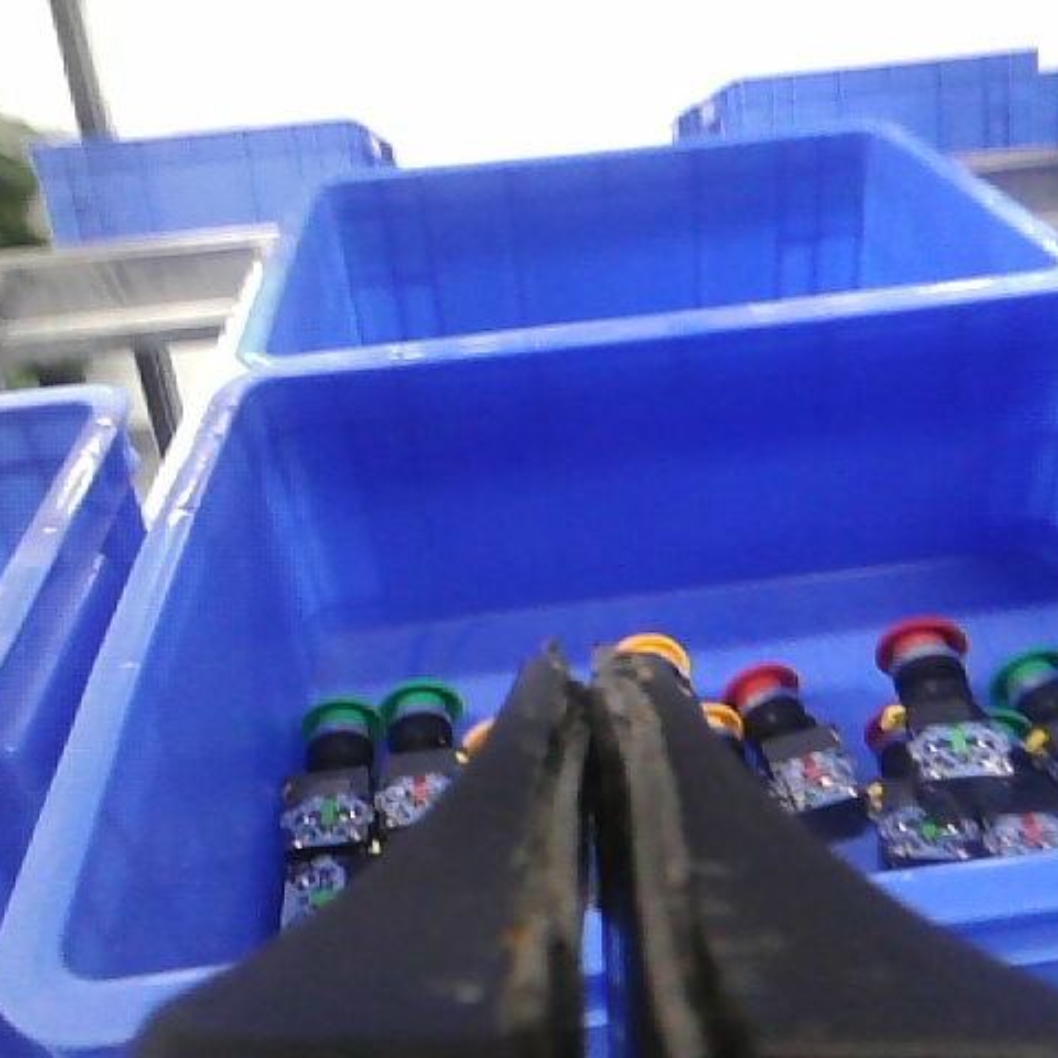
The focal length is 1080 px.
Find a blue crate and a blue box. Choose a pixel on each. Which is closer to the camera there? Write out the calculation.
Blue crate: pixel (7, 508), depth ≈ 51.7 cm
Blue box: pixel (424, 254), depth ≈ 81.3 cm
Compare the depths: 51.7 < 81.3
Closer: blue crate
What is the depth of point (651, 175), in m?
0.801
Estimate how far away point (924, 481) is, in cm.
57.1
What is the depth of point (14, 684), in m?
0.348
